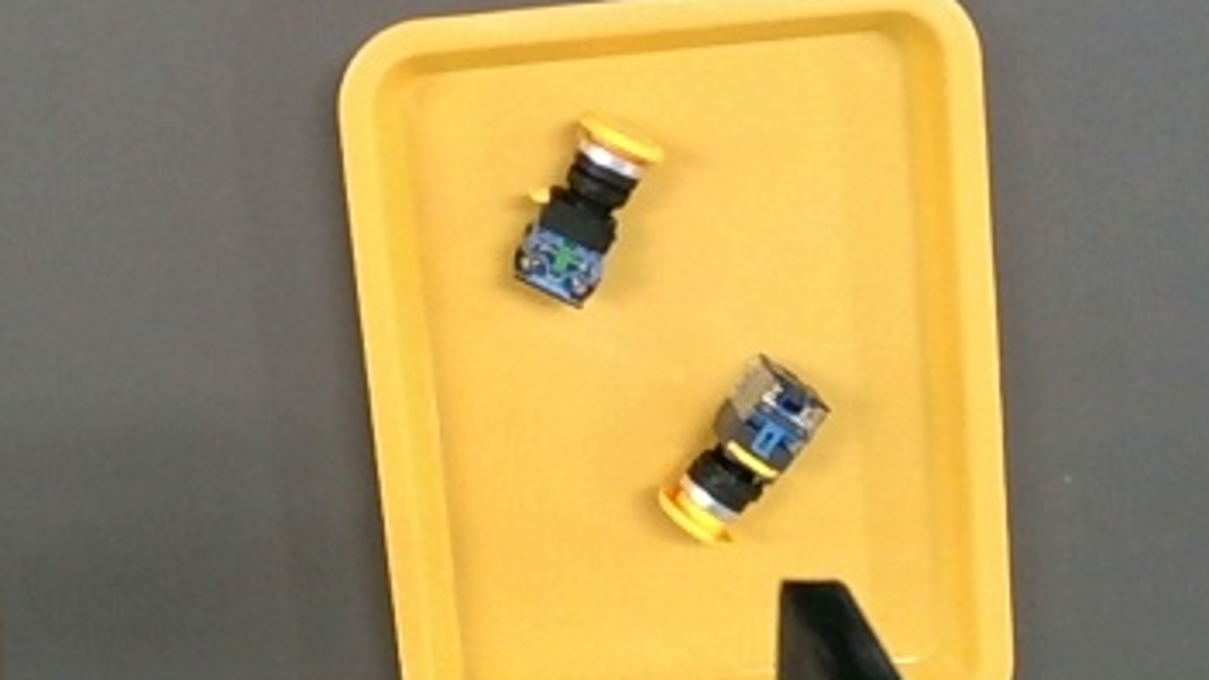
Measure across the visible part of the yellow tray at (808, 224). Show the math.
True size ~ 26.5 cm
Edge pixels: (373, 406), (993, 350)
Size in the image = sqrt((993 - 373)**2 + (406 - 350)**2) = 623 px
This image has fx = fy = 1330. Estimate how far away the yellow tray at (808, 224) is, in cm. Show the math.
Distance = focal length * true size / size in the image = 1330 * 26.5 / 623 = 56.6 cm
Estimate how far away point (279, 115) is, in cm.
58.7
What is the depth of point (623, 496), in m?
0.593
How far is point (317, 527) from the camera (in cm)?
60.5
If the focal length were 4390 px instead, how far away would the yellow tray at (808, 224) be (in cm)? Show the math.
Distance = focal length * true size / size in the image = 4390 * 26.5 / 623 = 186.7 cm
